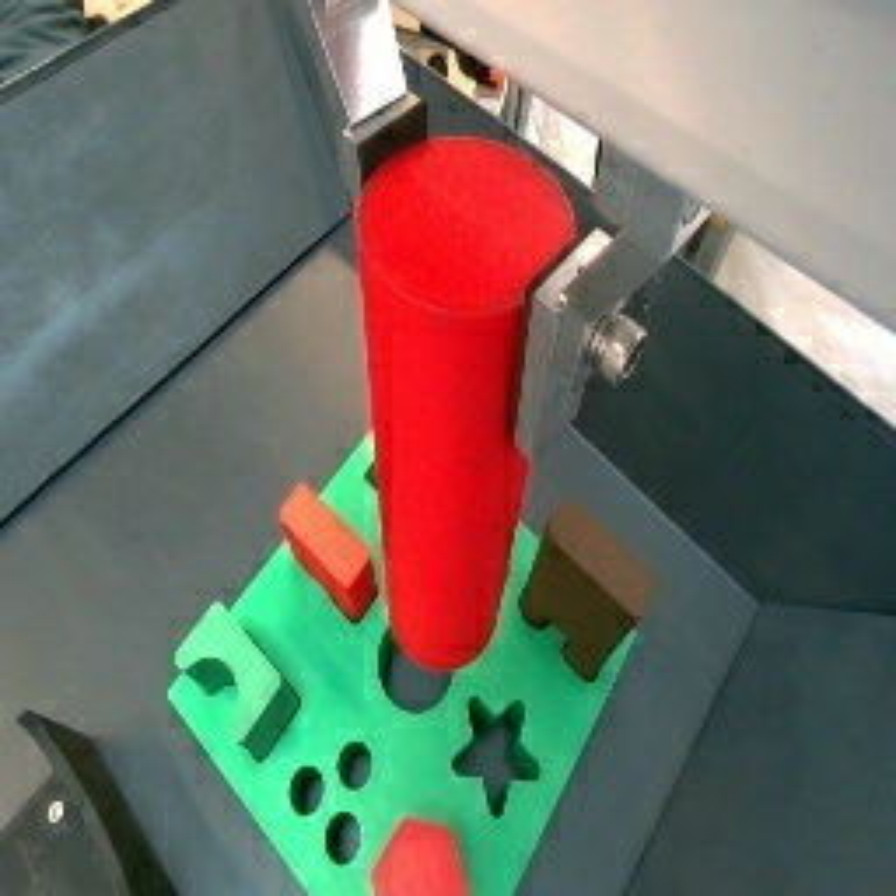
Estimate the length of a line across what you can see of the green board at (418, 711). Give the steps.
Actual size ≈ 23.5 cm
Edge pixels: (212, 613), (566, 782)
Size in the image = √((566 − 212)² + (782 − 613)²) = 392 px
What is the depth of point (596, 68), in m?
0.077
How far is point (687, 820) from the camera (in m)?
0.368
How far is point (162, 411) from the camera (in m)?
0.503
